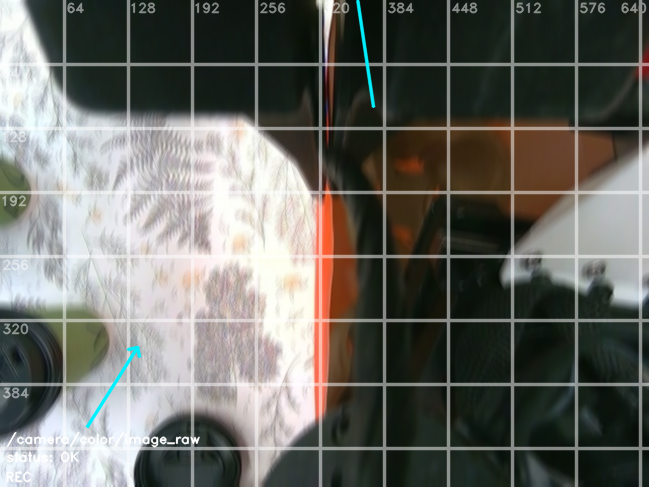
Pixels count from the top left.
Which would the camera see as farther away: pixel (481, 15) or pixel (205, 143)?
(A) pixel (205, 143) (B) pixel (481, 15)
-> A
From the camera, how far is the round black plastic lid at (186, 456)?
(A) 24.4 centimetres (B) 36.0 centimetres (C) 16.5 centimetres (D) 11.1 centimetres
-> B
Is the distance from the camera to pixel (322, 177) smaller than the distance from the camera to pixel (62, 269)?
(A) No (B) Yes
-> B
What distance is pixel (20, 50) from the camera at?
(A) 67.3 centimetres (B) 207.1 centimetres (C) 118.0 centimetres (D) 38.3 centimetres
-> D
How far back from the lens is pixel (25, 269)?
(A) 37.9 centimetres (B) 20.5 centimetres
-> A
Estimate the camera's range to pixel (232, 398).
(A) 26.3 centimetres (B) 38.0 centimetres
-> B
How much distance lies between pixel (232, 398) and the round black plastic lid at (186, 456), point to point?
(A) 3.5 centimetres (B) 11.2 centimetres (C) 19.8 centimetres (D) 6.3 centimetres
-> D
